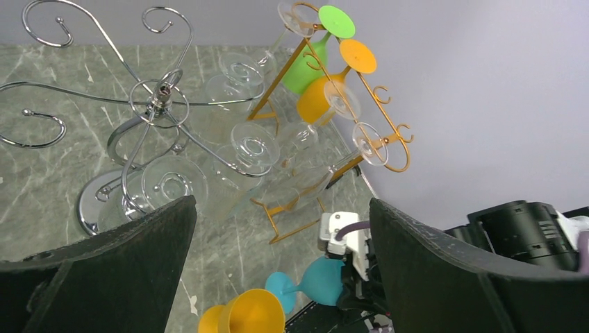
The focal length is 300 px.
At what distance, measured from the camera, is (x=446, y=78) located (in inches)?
28.99

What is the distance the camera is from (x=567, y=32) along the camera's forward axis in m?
0.566

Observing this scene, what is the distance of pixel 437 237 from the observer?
0.308ft

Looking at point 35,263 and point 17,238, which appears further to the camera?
point 17,238

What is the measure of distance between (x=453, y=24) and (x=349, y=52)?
1.192ft

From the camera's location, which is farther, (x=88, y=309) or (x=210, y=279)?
(x=210, y=279)

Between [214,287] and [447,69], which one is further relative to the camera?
[447,69]

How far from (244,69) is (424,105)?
23.52 inches

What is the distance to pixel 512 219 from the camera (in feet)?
0.954

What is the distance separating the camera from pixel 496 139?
691 millimetres

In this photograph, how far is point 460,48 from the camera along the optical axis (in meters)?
0.697

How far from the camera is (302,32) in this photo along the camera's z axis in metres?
0.468

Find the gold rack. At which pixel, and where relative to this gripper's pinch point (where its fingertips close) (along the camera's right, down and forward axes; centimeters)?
(278,78), offset (-2.5, -20.1, 45.7)

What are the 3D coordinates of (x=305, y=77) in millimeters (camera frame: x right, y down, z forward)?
(25, -183, 600)

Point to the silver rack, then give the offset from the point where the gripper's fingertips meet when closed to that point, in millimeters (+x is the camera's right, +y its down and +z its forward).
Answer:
(161, 97), offset (-119, -85, 133)

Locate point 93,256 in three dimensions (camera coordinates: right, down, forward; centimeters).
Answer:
(-5.1, 2.2, 7.6)

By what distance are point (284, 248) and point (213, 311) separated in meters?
0.200

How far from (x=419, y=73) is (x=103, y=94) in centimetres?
74.4

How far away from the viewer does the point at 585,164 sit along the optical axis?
0.592m
